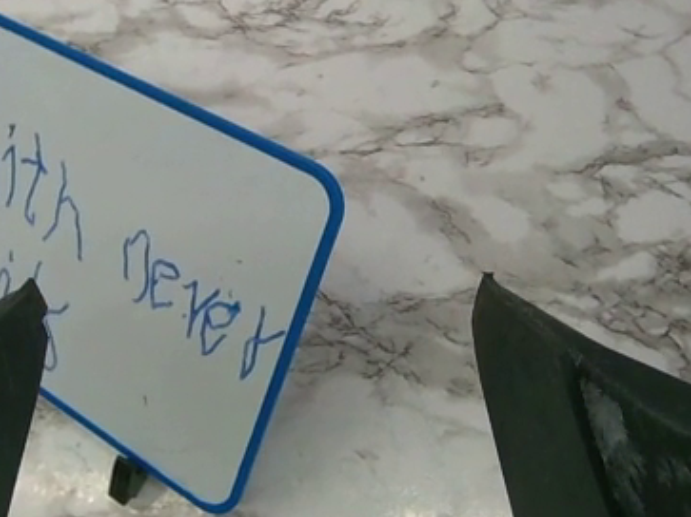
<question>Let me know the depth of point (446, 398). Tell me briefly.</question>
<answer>The camera is 470 millimetres from point (446, 398).</answer>
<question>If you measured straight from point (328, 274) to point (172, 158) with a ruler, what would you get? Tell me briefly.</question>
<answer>Somewhere around 168 millimetres.</answer>
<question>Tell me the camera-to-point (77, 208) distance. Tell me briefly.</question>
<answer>404 millimetres, roughly.</answer>
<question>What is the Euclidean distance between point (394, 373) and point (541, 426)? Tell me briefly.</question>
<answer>I'd say 368 millimetres.</answer>
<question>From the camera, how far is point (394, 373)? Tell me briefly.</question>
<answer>Roughly 477 millimetres.</answer>
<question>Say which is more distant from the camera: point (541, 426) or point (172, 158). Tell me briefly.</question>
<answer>The more distant is point (172, 158).</answer>
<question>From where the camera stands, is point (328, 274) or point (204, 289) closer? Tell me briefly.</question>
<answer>That's point (204, 289).</answer>
